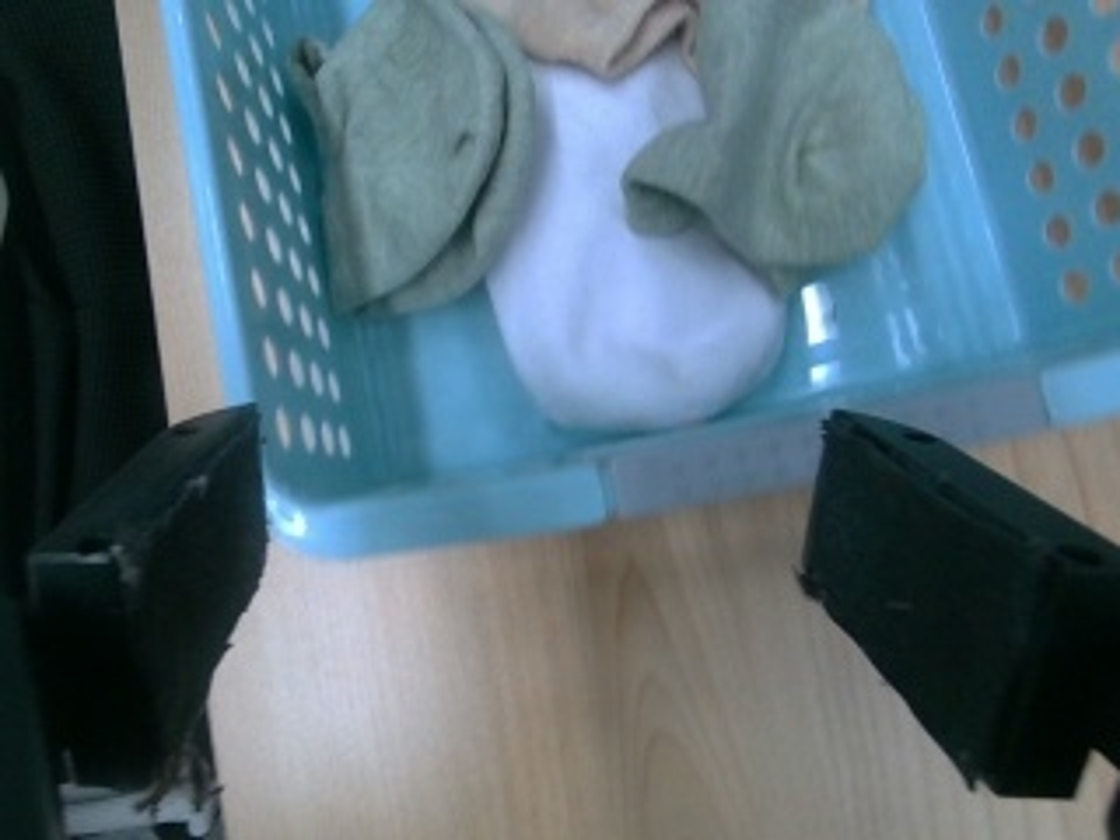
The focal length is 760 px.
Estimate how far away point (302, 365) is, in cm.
17.9
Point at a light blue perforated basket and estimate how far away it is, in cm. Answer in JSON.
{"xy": [1016, 323], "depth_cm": 21.3}
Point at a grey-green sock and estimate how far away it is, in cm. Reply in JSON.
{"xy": [792, 169], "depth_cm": 18.9}
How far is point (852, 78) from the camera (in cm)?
18.8
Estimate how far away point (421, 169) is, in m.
0.20
